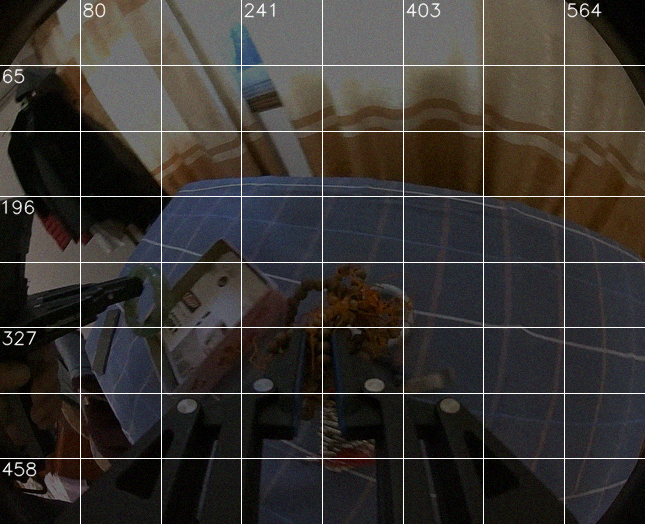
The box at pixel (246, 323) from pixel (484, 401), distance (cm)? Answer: 26.7 centimetres
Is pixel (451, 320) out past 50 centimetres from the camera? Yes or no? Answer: no
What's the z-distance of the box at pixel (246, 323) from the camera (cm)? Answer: 26.3 centimetres
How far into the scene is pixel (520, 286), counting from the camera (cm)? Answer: 22.1 centimetres
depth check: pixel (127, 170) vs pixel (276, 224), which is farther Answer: pixel (127, 170)
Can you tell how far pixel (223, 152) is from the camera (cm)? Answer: 77.7 centimetres
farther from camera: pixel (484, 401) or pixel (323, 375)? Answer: pixel (484, 401)
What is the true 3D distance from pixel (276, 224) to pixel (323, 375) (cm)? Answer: 32.2 centimetres
